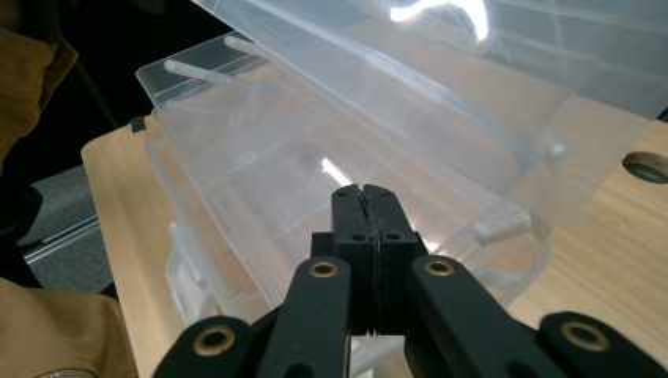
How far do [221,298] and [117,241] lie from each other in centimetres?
24.9

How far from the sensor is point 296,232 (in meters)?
0.314

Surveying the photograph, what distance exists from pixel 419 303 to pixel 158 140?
1.146ft

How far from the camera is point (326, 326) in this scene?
55 millimetres

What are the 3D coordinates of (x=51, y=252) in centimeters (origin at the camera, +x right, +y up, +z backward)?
(-102.0, -23.1, -122.8)

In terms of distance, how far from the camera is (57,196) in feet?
4.730

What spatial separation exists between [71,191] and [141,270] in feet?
4.688

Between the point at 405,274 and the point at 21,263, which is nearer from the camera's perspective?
the point at 405,274

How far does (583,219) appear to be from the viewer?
327 millimetres

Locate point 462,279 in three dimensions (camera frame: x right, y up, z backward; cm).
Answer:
(2.5, -1.8, -6.7)

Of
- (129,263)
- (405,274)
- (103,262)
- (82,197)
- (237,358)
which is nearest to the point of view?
(237,358)

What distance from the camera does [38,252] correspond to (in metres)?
1.222

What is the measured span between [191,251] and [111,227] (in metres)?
0.234

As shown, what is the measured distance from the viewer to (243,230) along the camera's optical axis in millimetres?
321

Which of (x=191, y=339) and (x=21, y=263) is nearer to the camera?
(x=191, y=339)

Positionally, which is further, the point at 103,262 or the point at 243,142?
the point at 103,262

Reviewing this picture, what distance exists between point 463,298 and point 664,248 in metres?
0.358

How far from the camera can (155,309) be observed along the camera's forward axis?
323mm

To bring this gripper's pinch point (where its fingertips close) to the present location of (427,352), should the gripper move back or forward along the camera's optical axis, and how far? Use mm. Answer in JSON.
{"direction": "back", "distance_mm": 42}

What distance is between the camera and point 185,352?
0.168ft

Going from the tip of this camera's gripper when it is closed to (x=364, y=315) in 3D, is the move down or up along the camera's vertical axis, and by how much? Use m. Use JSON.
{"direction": "down", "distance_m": 0.024}

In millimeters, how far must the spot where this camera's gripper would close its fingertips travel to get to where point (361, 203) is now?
7

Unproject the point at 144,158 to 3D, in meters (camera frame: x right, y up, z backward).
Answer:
(-0.269, 0.044, -0.485)

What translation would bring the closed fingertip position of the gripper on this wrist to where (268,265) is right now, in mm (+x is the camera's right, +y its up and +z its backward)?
(-66, -60, -187)

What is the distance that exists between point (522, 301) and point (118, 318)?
37.6cm

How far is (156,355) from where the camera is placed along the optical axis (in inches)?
11.52

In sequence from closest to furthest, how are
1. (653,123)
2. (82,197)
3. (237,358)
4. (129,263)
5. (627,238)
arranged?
(237,358) → (627,238) → (129,263) → (653,123) → (82,197)
